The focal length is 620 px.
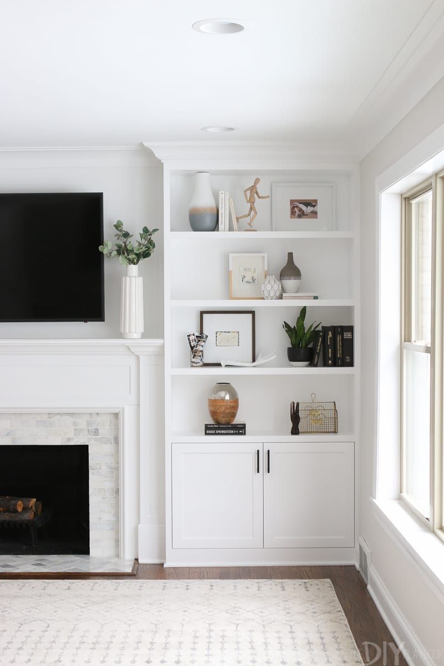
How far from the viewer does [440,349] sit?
8.59 feet

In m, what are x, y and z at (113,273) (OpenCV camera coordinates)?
(-0.69, -0.37, 3.94)

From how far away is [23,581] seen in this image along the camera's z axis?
353cm

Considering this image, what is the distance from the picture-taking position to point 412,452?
10.2ft

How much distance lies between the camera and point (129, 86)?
8.79ft

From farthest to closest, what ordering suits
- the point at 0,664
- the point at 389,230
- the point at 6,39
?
the point at 389,230 → the point at 0,664 → the point at 6,39

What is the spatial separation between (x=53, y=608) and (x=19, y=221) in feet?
7.30

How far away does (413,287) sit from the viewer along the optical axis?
3.07 meters

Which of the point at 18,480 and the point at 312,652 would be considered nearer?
the point at 312,652

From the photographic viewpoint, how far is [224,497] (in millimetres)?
3771

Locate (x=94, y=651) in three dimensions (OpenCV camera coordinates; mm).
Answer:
(-568, 1413, 2766)

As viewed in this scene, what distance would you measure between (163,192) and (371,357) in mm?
1604

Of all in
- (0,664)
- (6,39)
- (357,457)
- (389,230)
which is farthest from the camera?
(357,457)

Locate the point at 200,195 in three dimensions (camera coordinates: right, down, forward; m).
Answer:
(-0.13, -0.83, 3.78)

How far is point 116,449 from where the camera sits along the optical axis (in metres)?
3.87

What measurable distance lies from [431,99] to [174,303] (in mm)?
1886

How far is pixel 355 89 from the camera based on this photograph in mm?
2719

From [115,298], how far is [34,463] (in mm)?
1188

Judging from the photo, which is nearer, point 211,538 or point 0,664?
point 0,664

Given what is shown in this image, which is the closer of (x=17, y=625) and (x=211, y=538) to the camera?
(x=17, y=625)

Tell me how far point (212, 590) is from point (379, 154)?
250cm

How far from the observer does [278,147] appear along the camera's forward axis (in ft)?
12.1

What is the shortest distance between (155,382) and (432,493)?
1774 millimetres
